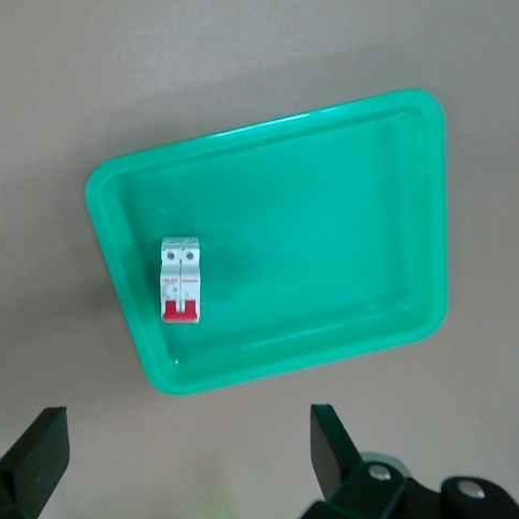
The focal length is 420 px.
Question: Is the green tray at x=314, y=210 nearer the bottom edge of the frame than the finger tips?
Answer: no

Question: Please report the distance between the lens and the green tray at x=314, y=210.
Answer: 42.6cm

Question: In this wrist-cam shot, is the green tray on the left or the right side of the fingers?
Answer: right

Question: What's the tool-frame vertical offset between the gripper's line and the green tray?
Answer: 8.1cm up

